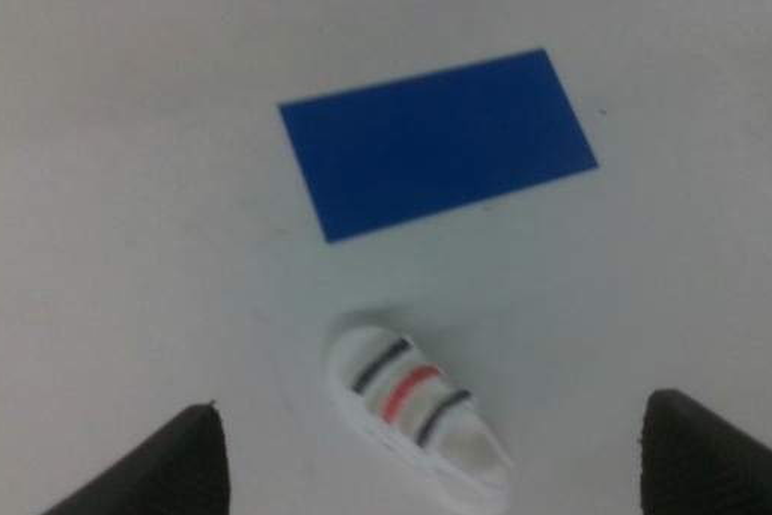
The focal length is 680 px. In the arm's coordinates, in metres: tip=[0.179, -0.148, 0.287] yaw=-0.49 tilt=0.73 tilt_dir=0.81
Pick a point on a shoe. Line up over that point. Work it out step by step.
Shoe: pixel (417, 414)
Going straight down, the gripper lands at: (319, 481)
Error right in the picture ≈ 0.045 m
Error up in the picture ≈ 0.030 m
Picture right, in the arm's axes = (cos(yaw), sin(yaw)) = (cos(-0.49), sin(-0.49)) = (0.882, -0.471)
Picture up, in the arm's axes = (-sin(yaw), cos(yaw)) = (0.471, 0.882)
Move = error right * picture right + error up * picture up = 0.045 * (0.882, -0.471) + 0.030 * (0.471, 0.882) = (0.054, 0.005) m
Target = tip + move = (0.179, -0.148) + (0.054, 0.005) = (0.233, -0.143) m
Distance to move = sqrt(0.054^2 + 0.005^2) = 0.054 m
Lined up already (within 0.02 m)? 0.054 >= 0.02, so no
